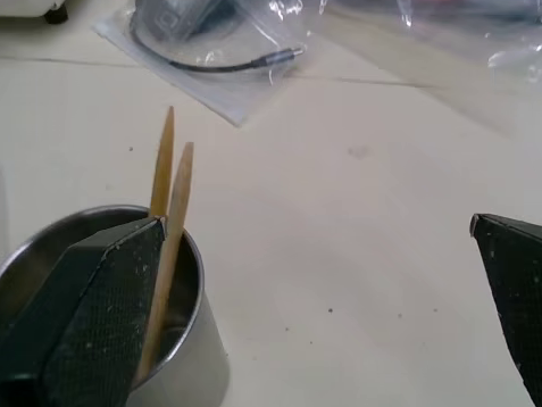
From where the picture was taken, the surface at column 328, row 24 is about 34.3 cm away.
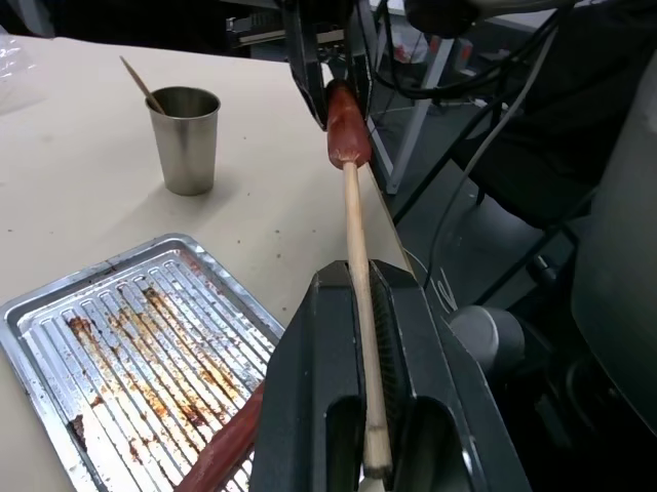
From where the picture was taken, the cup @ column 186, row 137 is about 35.4 cm away.
